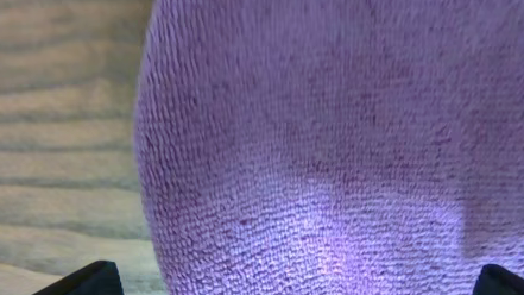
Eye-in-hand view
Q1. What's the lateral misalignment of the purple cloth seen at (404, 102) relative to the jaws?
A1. 30 mm to the right

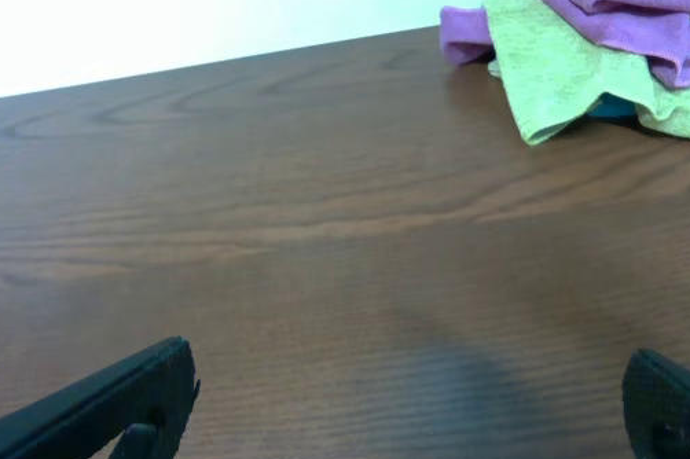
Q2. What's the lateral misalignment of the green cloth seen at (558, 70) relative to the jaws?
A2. 120 mm to the right

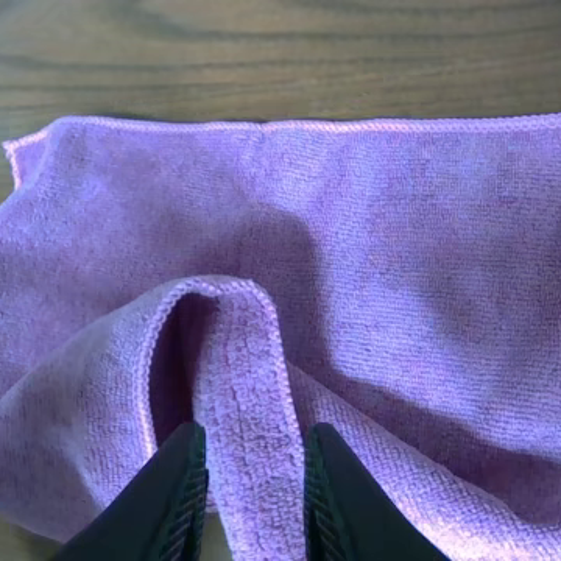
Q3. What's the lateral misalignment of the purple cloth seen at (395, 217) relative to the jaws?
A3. 55 mm to the right

